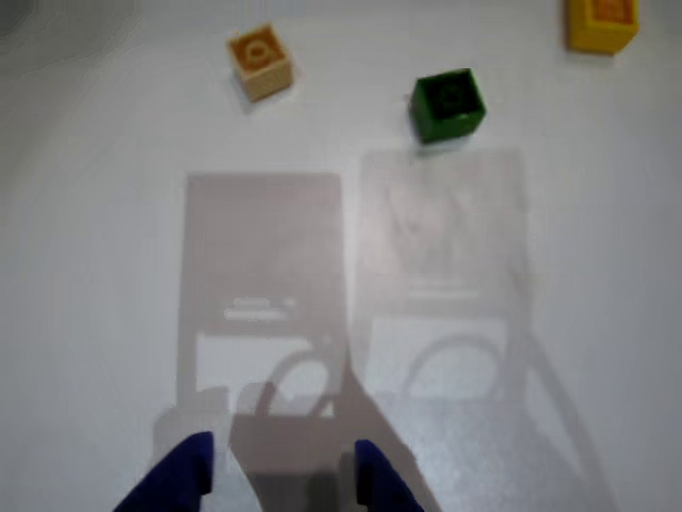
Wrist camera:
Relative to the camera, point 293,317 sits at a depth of 12.1 cm.
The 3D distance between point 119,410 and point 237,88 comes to 11.8 cm.
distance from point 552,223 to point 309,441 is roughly 10.4 cm
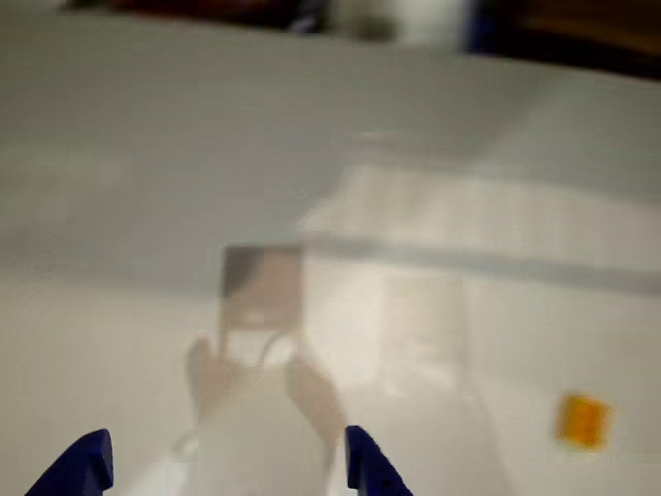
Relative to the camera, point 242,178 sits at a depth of 27.7 cm.
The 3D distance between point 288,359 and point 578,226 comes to 22.2 cm.
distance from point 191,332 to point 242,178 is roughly 12.0 cm
